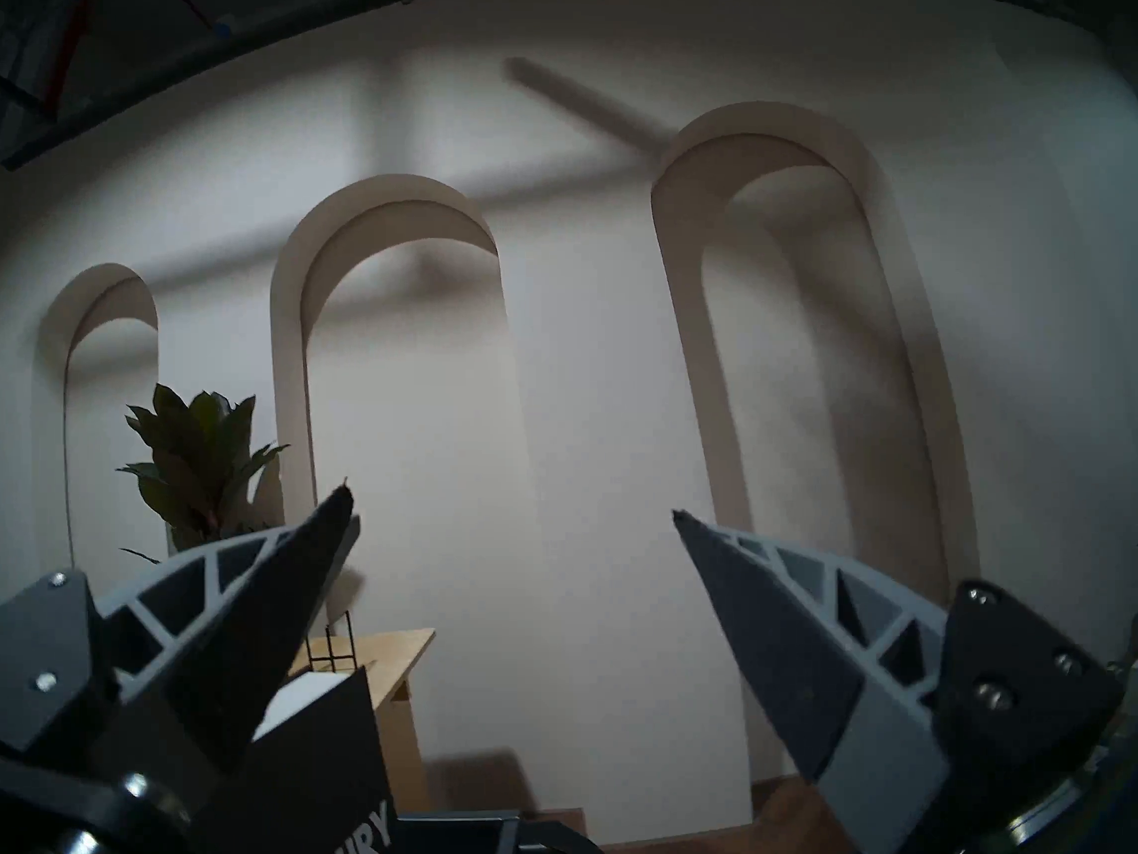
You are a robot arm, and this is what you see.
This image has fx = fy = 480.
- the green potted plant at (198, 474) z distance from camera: 131.2 centimetres.
